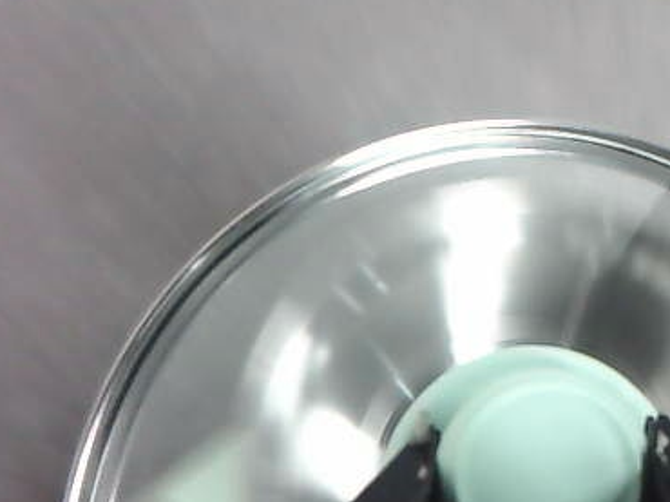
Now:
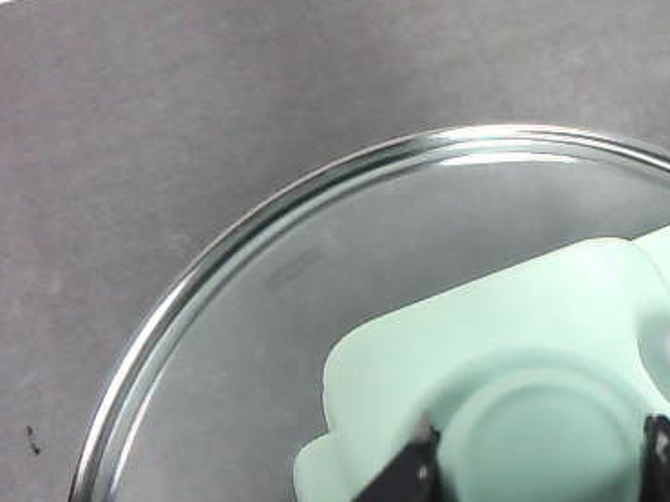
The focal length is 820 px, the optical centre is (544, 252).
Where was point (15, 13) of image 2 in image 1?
out of view
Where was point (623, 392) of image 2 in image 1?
moved
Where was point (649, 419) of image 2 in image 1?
on the gripper
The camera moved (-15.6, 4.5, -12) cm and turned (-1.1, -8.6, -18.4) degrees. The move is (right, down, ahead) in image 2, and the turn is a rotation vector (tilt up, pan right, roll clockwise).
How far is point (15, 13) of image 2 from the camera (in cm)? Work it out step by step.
In image 1: out of view, so can't triangulate
Depth ≈ 51.2 cm
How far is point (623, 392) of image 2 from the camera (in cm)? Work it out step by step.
In image 1: it moved, so can't triangulate
Depth ≈ 11.8 cm
